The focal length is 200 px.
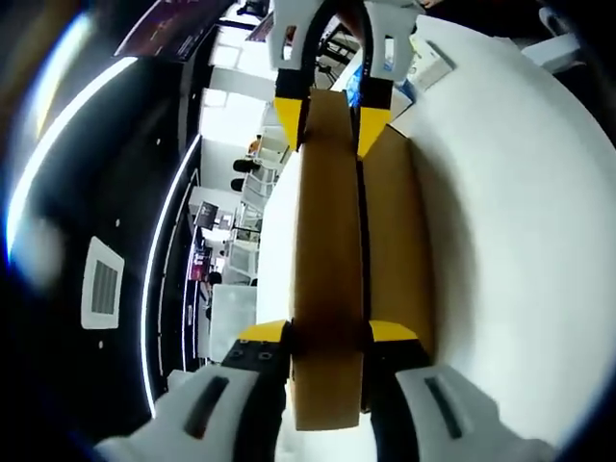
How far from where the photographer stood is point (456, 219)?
168 mm

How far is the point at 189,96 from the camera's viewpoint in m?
2.956

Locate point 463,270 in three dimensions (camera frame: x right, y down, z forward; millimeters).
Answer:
(129, 34, 153)

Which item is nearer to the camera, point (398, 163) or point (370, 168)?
point (370, 168)

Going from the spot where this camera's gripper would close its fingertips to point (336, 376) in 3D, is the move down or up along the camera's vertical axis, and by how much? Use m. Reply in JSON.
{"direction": "down", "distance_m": 0.030}

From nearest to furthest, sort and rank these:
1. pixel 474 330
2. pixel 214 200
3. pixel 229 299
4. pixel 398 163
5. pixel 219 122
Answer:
1. pixel 474 330
2. pixel 398 163
3. pixel 229 299
4. pixel 219 122
5. pixel 214 200

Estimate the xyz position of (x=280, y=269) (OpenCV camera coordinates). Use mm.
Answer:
(-140, 119, 654)

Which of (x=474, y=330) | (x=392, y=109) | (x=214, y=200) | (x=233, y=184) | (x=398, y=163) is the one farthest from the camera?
(x=214, y=200)

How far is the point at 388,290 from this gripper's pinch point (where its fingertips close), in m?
0.057

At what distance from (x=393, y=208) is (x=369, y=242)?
49 mm

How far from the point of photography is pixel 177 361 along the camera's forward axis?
3457 mm

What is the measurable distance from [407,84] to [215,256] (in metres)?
3.772

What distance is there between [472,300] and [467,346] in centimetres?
4.3

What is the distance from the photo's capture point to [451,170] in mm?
178

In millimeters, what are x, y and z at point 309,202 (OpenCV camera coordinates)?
(-9, -20, 129)

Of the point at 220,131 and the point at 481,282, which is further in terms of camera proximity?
the point at 220,131

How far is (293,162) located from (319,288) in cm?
75.9

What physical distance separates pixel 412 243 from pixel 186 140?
545.8 cm

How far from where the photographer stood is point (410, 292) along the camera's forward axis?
0.522 ft

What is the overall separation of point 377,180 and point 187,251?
20.539 feet

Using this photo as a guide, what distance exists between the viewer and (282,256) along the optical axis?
2.154ft

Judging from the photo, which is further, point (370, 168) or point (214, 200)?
point (214, 200)

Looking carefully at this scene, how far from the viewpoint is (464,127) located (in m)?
0.161

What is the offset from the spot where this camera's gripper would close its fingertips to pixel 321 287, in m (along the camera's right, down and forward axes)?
(0.002, -0.020, -0.012)

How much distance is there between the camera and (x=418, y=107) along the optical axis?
226 mm

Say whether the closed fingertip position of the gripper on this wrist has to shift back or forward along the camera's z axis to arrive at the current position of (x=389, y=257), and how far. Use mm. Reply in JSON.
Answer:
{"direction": "forward", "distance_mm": 31}

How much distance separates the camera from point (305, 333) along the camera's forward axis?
4.01 inches
